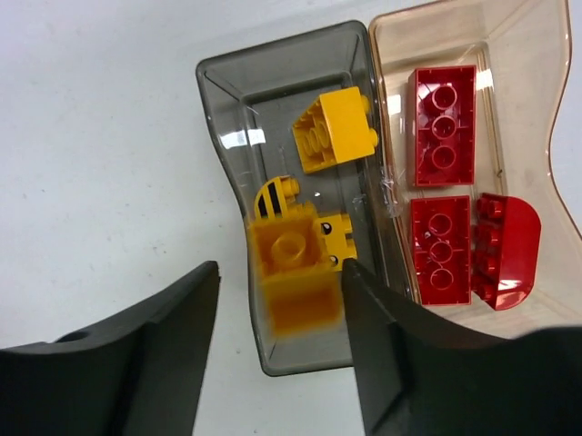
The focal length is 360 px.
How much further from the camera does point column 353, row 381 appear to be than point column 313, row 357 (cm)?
About 6.4 cm
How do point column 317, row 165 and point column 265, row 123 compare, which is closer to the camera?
Point column 317, row 165
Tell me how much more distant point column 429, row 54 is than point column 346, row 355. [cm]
About 2.9 cm
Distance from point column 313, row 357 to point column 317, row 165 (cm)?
About 10.1 cm
